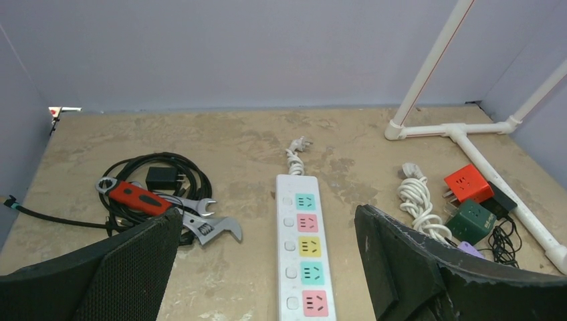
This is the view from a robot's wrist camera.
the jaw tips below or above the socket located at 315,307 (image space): above
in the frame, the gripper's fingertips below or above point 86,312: above
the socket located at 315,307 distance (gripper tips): 30 cm
